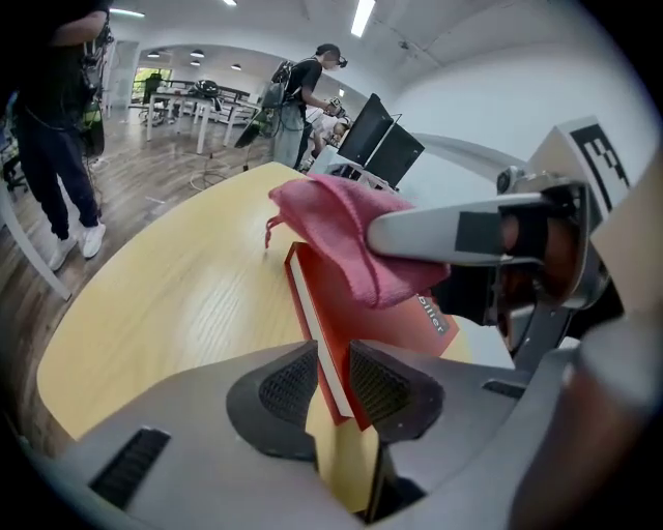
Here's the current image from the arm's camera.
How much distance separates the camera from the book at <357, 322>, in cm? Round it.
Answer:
13 centimetres
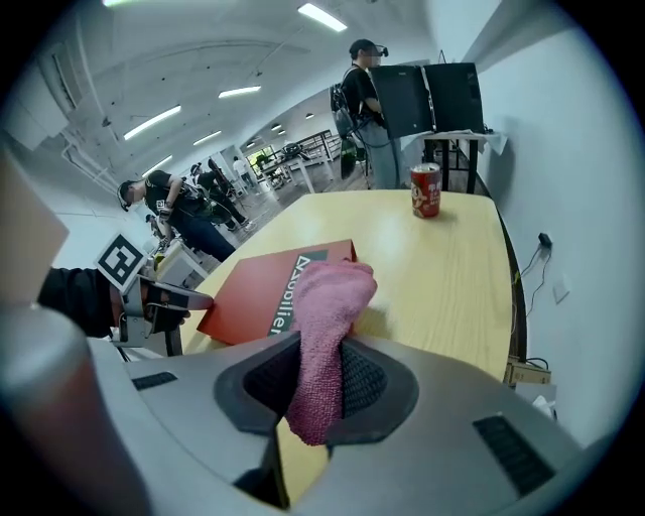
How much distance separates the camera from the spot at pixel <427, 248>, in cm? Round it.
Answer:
20 centimetres
